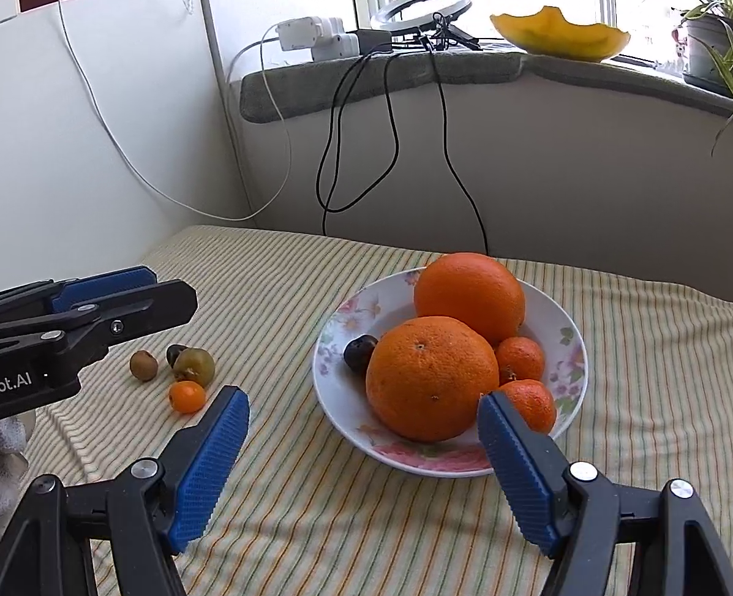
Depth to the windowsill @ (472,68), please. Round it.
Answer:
37 centimetres
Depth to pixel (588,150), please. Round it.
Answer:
37 centimetres
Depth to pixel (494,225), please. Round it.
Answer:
48 centimetres
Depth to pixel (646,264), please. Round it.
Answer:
41 centimetres
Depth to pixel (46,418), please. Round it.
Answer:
24 centimetres
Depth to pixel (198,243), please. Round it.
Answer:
47 centimetres
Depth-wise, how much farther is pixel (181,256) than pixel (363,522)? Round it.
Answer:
27 centimetres
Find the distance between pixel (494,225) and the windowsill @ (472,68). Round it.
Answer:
21 centimetres
